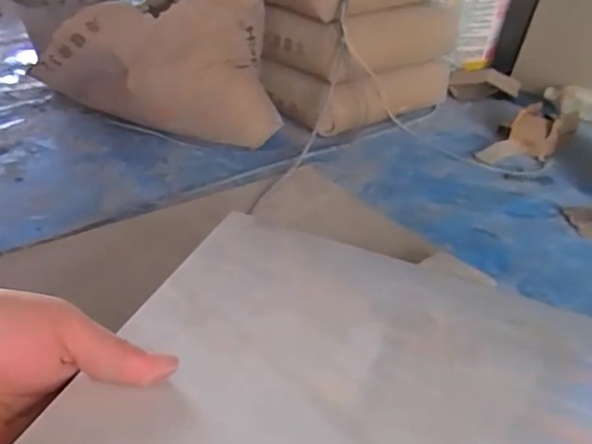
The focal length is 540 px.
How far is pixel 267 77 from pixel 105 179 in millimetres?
498

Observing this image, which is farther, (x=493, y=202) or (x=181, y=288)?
(x=493, y=202)

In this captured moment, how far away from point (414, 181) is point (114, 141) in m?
0.693

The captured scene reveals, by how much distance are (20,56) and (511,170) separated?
60.66 inches

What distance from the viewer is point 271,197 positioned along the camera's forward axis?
1058 mm

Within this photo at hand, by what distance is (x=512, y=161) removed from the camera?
1227mm

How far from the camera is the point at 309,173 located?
1148 millimetres

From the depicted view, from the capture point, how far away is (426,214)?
1012 mm

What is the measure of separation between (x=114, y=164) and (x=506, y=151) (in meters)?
0.858

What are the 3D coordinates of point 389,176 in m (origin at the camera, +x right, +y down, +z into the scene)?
(0.186, -0.090, 1.141)

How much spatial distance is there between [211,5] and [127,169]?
39.7cm

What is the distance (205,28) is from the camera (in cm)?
118.0

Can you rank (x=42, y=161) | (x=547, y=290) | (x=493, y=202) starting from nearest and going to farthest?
1. (x=547, y=290)
2. (x=493, y=202)
3. (x=42, y=161)

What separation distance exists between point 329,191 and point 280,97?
0.416 meters

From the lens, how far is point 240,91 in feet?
4.106

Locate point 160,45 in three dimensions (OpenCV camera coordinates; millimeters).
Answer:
(-285, -365, 1145)

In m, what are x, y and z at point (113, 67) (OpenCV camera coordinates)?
(-0.394, -0.328, 1.168)

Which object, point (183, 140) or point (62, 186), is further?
point (183, 140)

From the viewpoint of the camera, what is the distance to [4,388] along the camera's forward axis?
21.7 centimetres

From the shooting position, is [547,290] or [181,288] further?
[547,290]

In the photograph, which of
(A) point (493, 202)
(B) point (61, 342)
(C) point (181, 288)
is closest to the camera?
(B) point (61, 342)

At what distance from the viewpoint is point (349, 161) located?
4.031ft

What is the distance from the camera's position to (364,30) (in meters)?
1.316
